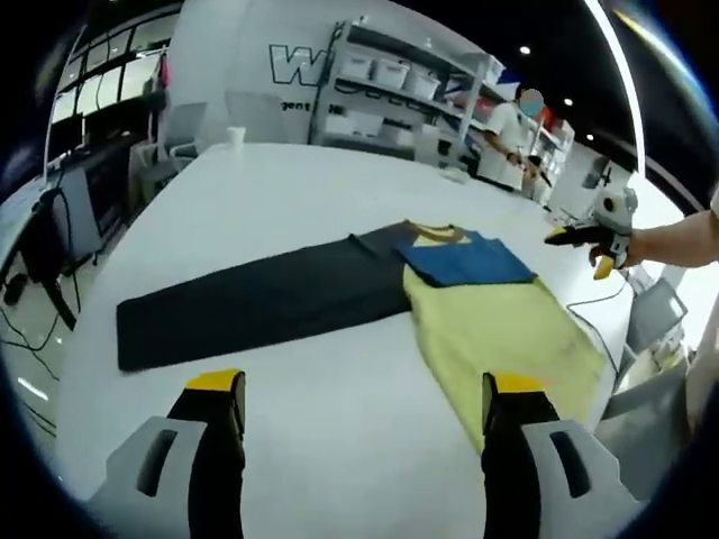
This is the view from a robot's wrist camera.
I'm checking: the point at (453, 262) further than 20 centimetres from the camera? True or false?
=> True.
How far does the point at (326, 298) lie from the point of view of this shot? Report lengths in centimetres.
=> Approx. 24.3 centimetres.
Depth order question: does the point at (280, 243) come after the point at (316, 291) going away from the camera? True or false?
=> True.
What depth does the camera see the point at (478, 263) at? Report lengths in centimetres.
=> Approx. 38.3 centimetres.
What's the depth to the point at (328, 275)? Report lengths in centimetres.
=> Approx. 27.1 centimetres.
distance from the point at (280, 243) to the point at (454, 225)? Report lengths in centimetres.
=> Approx. 38.3 centimetres.
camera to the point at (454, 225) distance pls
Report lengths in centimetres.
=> Approx. 51.0 centimetres.
